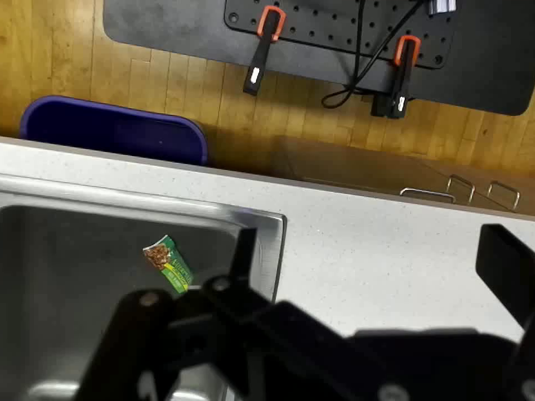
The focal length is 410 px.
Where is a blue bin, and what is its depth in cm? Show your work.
Position in the image: (68, 121)
Edges: (23, 114), (205, 142)
Size in the image = √((205 - 23)² + (142 - 114)²) = 184 px
Physical size ≈ 37.5 cm
Depth = focal length × physical size / size in the image = 410 × 37.5 / 184 = 83.6 cm
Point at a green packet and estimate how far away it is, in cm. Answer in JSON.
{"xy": [163, 255], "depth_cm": 69.7}
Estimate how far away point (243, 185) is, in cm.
56.2
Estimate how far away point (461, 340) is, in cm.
9.3
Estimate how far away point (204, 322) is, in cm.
10.4
